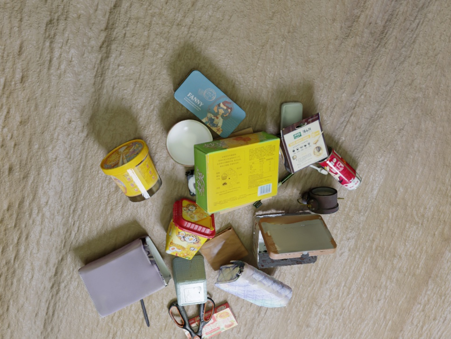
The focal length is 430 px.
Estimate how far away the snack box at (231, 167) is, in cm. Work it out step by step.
Edge pixels: (194, 172), (278, 172)
Real size ≈ 20.6 cm
Size in pixels = 278 - 194 = 84 px
Distance from the camera = focal length * real size / size in pixels = 430 * 20.6 / 84 = 105.5 cm
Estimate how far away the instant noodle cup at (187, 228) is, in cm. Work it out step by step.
Edge pixels: (189, 199), (189, 260)
Real size ≈ 15.8 cm
Size in pixels = 260 - 199 = 61 px
Distance from the camera = focal length * real size / size in pixels = 430 * 15.8 / 61 = 111.4 cm
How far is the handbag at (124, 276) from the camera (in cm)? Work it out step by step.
Edge pixels: (89, 294), (161, 257)
Real size ≈ 21.5 cm
Size in pixels = sqrt((161 - 89)^2 + (294 - 257)^2) = 81 px
Distance from the camera = focal length * real size / size in pixels = 430 * 21.5 / 81 = 114.1 cm
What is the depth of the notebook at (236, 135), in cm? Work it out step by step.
Edge pixels: (246, 128), (234, 210)
Real size ≈ 22.0 cm
Size in pixels = sqrt((246 - 234)^2 + (210 - 128)^2) = 83 px
Distance from the camera = focal length * real size / size in pixels = 430 * 22.0 / 83 = 114.0 cm
